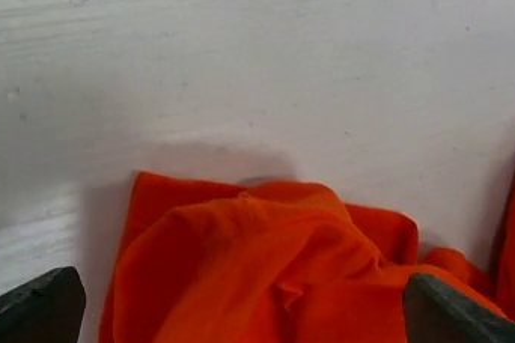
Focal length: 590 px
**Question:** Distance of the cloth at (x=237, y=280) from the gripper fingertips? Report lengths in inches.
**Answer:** Approx. 1.2 in

